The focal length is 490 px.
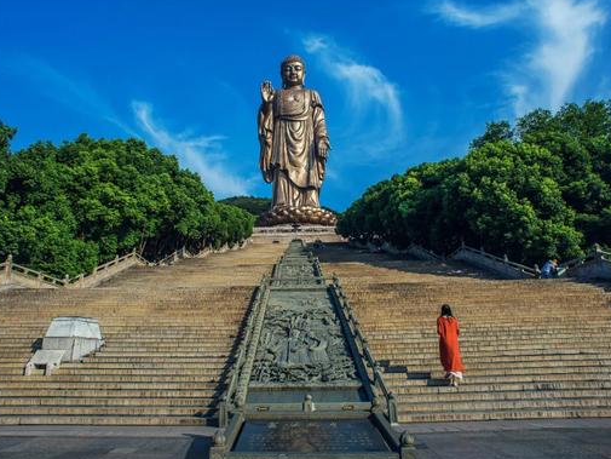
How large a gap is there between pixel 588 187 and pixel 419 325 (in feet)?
42.8

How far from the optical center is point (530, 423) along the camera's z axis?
8.05 meters

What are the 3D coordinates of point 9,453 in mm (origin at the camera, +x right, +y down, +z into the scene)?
(-3948, 2980, 6427)

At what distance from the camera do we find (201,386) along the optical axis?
959 centimetres

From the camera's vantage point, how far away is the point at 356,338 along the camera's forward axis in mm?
10971

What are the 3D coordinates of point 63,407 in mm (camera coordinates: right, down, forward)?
(-4424, 3249, 8845)

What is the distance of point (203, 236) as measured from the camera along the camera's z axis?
134 ft

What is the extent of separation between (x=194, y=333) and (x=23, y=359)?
3842 millimetres

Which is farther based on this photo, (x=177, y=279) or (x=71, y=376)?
(x=177, y=279)

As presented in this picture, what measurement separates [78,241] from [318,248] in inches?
919

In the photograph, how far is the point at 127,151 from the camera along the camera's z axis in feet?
109

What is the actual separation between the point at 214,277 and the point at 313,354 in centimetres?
1475

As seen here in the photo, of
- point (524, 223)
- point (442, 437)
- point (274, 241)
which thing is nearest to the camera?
point (442, 437)

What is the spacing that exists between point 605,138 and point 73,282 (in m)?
25.0

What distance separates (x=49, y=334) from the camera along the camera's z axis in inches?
416

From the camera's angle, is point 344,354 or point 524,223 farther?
point 524,223

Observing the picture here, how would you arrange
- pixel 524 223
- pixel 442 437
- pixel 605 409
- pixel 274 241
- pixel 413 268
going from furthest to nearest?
pixel 274 241 > pixel 413 268 > pixel 524 223 > pixel 605 409 > pixel 442 437

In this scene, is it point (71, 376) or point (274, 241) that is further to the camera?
point (274, 241)

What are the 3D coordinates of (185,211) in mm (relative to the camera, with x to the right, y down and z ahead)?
(-7792, -1178, 31611)

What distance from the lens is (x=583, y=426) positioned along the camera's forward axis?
7.65 m

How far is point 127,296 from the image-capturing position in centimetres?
1624

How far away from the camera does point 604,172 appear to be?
21.6 m

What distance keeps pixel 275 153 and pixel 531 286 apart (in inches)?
1699
